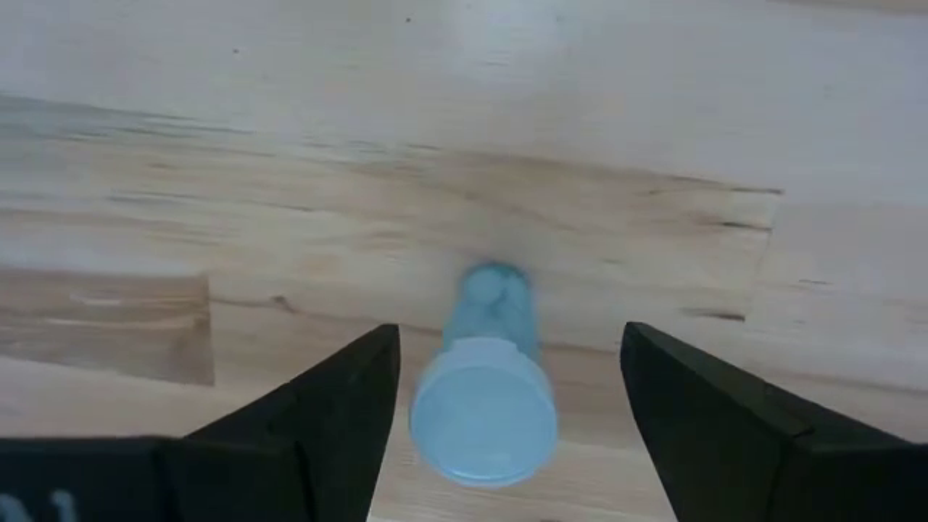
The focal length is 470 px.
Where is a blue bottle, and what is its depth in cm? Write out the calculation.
Position in the image: (486, 384)
Opposite edges: (415, 390), (540, 365)
Span in pixels = sqrt((540 - 415)**2 + (390 - 365)**2) = 127 px
True span ~ 2.2 cm
Distance = focal length * true span / span in pixels = 470 * 2.2 / 127 = 8.1 cm
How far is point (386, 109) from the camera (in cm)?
12.6
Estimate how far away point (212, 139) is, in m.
0.133
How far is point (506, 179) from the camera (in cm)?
12.8
